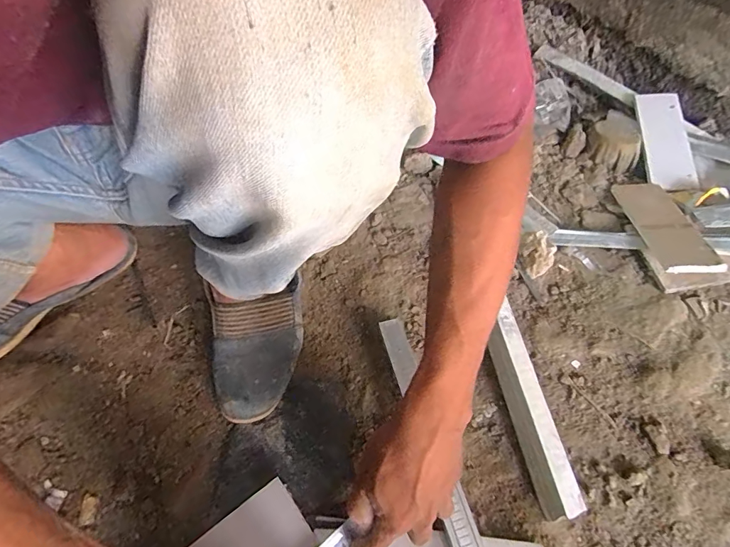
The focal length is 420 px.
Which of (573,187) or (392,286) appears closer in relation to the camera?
(392,286)

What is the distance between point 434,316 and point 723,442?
1.425 feet

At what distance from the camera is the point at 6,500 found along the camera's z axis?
258 millimetres

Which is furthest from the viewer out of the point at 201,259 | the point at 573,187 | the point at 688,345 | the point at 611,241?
the point at 573,187

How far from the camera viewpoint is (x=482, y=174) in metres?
0.298

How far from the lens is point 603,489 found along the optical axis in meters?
0.445

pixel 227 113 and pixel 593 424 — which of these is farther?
pixel 593 424

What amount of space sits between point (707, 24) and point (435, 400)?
0.875 m

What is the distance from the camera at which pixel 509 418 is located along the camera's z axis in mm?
470

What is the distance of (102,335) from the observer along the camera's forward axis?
1.711ft

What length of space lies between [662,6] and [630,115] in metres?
0.204

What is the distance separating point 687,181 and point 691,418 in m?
0.430

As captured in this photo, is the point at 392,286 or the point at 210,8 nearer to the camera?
the point at 210,8

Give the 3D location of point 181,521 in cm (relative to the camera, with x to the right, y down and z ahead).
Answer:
(-17.7, 23.9, 41.5)

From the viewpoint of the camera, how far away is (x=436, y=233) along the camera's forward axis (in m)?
0.336

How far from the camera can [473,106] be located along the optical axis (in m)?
0.257

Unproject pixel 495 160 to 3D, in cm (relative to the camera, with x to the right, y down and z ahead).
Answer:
(9.3, -8.0, 29.4)

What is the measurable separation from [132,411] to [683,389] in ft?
2.118

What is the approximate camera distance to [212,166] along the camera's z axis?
154 mm

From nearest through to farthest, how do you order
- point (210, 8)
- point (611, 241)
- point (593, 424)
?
point (210, 8) < point (593, 424) < point (611, 241)

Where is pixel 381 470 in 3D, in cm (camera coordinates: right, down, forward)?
(1.3, 14.7, 31.5)

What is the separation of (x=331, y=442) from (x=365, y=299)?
0.597ft

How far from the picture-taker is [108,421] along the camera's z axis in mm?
472
